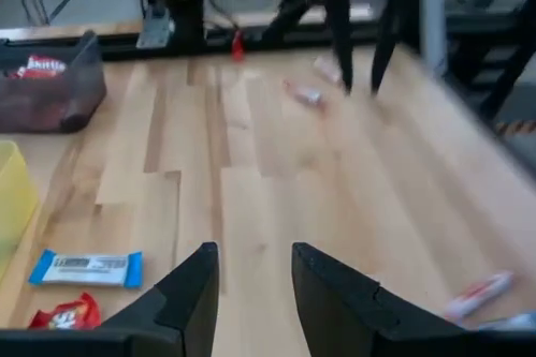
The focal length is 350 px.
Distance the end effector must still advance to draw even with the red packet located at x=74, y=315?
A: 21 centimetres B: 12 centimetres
B
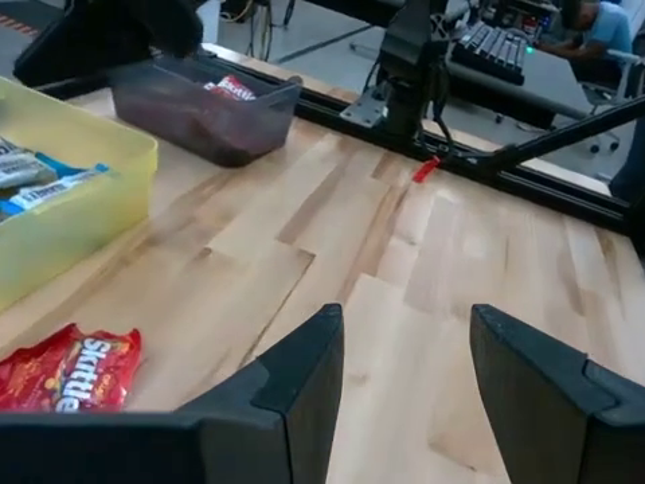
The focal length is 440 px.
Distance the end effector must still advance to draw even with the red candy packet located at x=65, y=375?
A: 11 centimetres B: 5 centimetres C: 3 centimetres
A
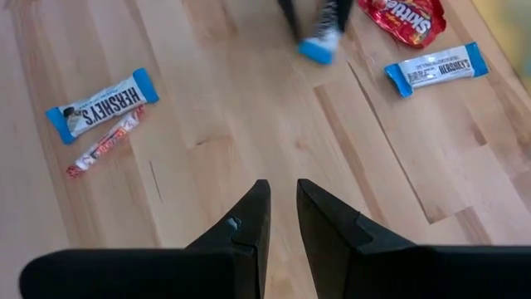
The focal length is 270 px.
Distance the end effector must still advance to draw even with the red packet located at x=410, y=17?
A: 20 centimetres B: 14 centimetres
A
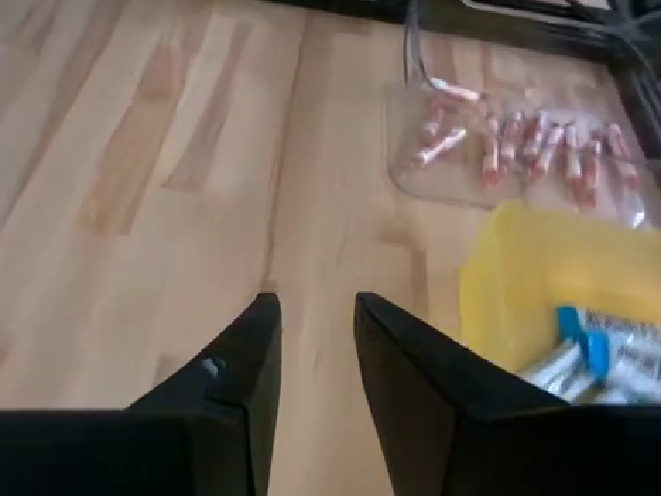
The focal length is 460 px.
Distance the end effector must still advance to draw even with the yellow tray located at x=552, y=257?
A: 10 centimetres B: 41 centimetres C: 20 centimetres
C
